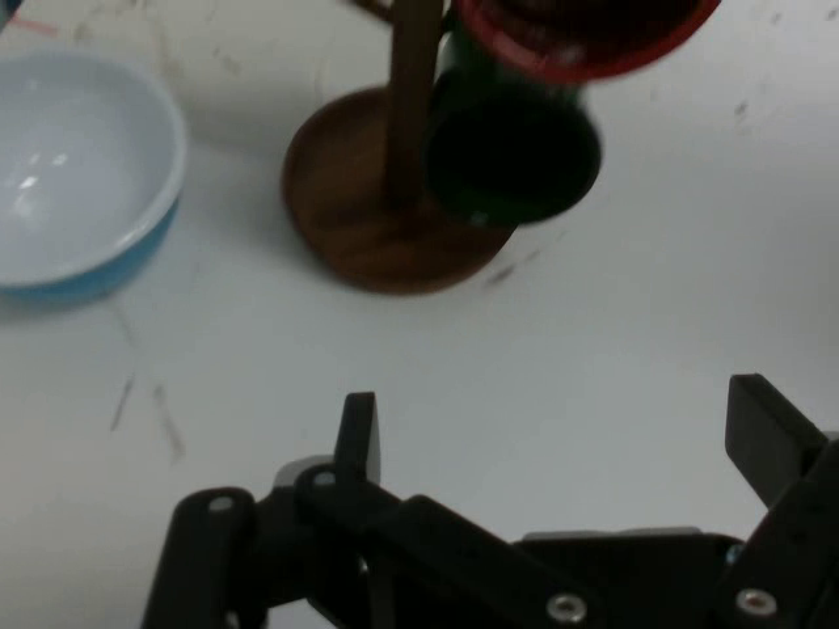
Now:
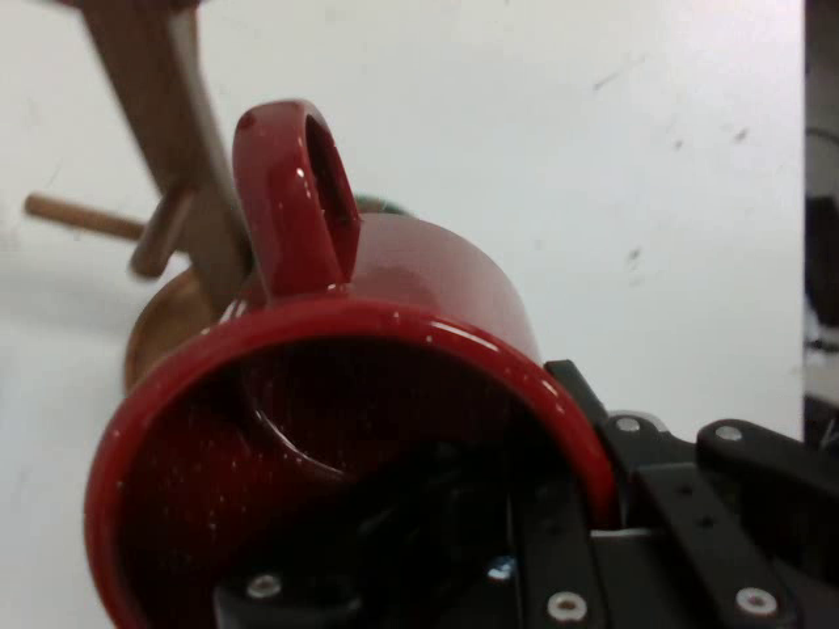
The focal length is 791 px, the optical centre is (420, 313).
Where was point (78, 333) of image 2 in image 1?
[242, 152]
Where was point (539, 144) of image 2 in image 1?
hidden
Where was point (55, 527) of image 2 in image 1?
[236, 307]
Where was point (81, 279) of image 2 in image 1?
[241, 108]
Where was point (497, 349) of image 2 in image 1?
out of view
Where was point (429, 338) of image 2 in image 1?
out of view
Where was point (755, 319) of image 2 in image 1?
out of view
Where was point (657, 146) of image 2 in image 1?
[753, 26]
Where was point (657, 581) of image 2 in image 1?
on the gripper
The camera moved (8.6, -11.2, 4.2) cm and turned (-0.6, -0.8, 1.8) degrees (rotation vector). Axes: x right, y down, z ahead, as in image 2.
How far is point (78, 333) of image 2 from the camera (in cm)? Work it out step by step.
Same point in image 1: (242, 152)
Lens distortion: small
Without the rotation = (242, 152) rotated by (0.6, 0.8, -1.8) degrees = (248, 149)
Shift in y = 149 − 333 = -184 px
Pixels from centre = 149 − 313 = -164 px
Depth = (focal length × move down − pixels from centre × move ahead) ÷ shift = (791 × (-11.2) − (-164) × 4.2) ÷ (-184) = (-8859.2 − (-688.8)) ÷ (-184) = -8170.4 ÷ (-184) = 44.4 cm
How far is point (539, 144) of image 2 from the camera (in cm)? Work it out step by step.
Same point in image 1: hidden, so can't triangulate
Estimated depth ≈ 53.4 cm
